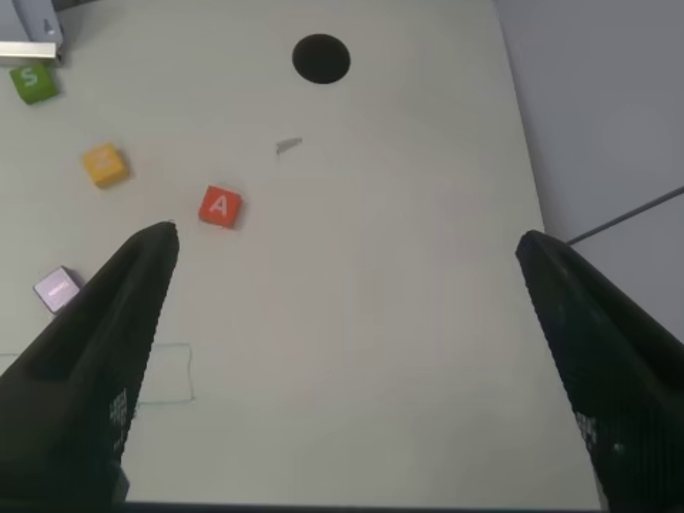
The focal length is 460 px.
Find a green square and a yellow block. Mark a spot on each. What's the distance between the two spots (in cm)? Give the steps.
Green square: pixel (34, 84), depth: about 41.7 cm
Yellow block: pixel (104, 163), depth: about 40.5 cm
Offset in the image plane: about 10.2 cm
Depth offset = 41.7 - 40.5 = 1.2 cm
Distance = sqrt(offset in the image plane^2 + depth offset^2) = sqrt(10.2^2 + 1.2^2) = 10.3 cm
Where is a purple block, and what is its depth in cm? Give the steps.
Location: (56, 289)
Edges: (43, 300), (71, 278)
Span in pixels = sqrt((71 - 43)^2 + (300 - 278)^2) = 36 px
Actual span: about 2.8 cm
Depth = focal length * actual span / span in pixels = 460 * 2.8 / 36 = 35.8 cm
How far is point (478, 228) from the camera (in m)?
0.441
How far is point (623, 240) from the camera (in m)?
0.375
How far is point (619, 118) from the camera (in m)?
0.363
